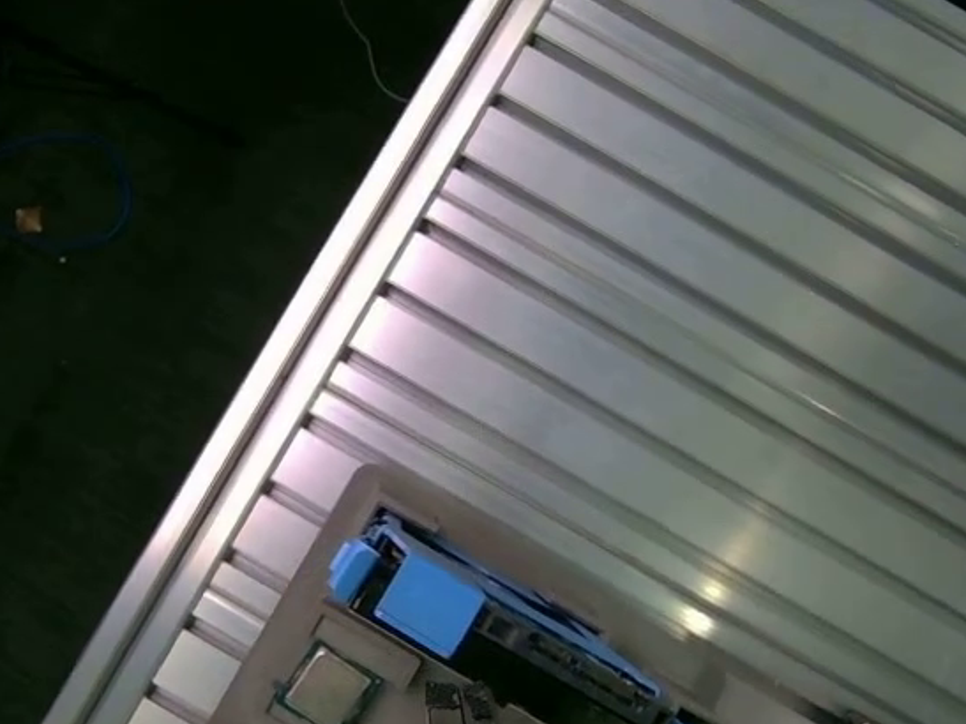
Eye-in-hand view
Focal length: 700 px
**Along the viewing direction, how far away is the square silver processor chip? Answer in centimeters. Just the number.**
33.5

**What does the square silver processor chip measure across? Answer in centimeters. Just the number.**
3.3

